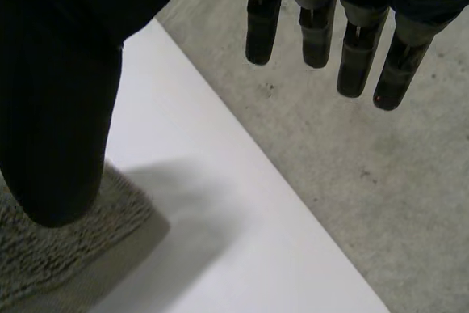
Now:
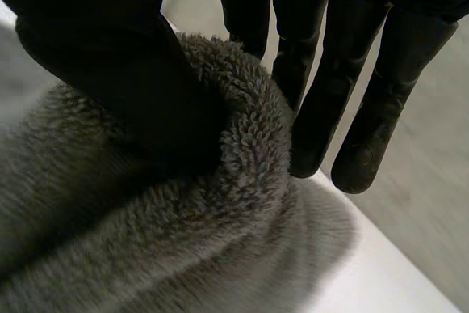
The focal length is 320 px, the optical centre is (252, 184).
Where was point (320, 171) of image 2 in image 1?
[183, 55]
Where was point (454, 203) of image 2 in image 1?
[323, 103]
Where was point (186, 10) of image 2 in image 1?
out of view
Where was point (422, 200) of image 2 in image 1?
[292, 98]
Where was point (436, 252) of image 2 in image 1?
[300, 157]
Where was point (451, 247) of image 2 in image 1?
[315, 152]
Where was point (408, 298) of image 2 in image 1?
[248, 194]
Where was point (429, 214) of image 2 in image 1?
[298, 115]
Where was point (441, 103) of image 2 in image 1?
out of view
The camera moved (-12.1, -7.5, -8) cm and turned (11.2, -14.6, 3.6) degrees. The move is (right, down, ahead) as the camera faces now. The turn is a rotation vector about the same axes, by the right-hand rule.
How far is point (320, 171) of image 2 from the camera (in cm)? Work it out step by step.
Same point in image 1: (183, 55)
Lens distortion: small
Without the rotation = (183, 55) rotated by (-11.2, 14.6, -3.6) degrees = (262, 127)
Disparity in x = 262 − 320 = -58 px
Pixels from centre = 262 − 252 = 10 px
Depth = (focal length × move right − pixels from centre × move ahead) ÷ disparity = (320 × (-12.1) − 10 × (-8)) ÷ (-58) = (-3872 − (-80)) ÷ (-58) = -3792 ÷ (-58) = 65.4 cm
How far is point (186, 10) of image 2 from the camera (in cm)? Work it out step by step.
Same point in image 1: out of view, so can't triangulate
Depth ≈ 82.8 cm
